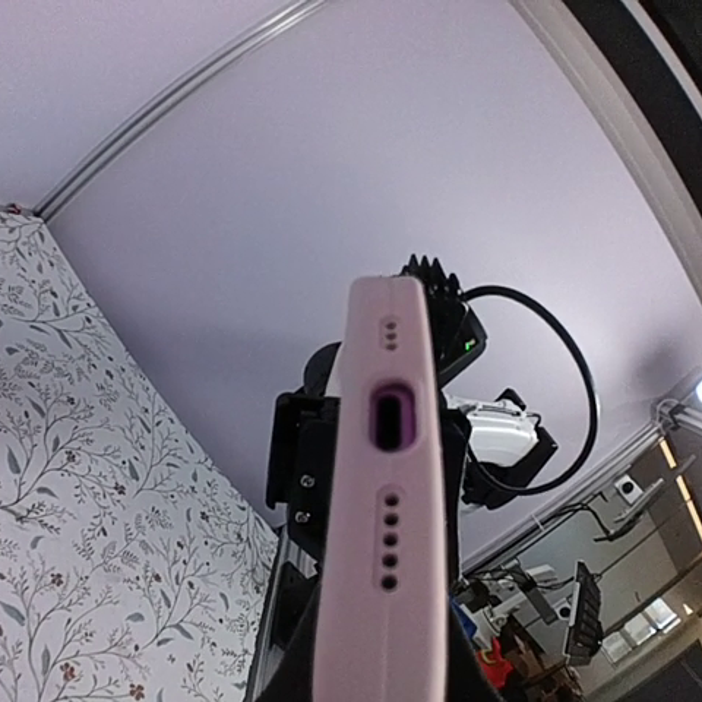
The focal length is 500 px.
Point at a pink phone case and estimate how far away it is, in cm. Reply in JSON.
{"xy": [379, 651], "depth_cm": 5.1}
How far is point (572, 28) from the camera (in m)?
2.117
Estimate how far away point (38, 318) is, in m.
0.565
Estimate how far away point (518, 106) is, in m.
0.798
